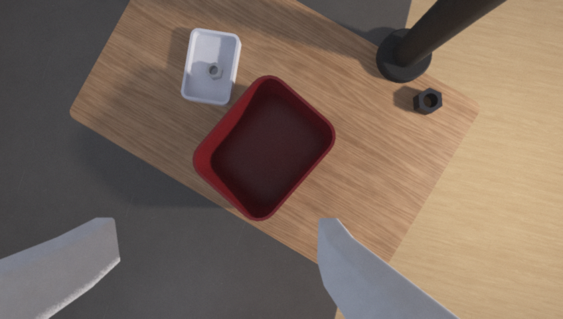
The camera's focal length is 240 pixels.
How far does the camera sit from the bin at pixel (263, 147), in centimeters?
Approximately 44.5cm.

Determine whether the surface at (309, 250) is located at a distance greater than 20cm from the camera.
Yes.

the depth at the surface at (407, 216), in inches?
Approximately 17.3in.

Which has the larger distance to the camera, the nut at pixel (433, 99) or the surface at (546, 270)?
The surface at (546, 270).

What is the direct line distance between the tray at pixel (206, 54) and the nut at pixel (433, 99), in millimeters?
Approximately 415mm.

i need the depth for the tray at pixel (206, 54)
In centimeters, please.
Approximately 44.8cm.

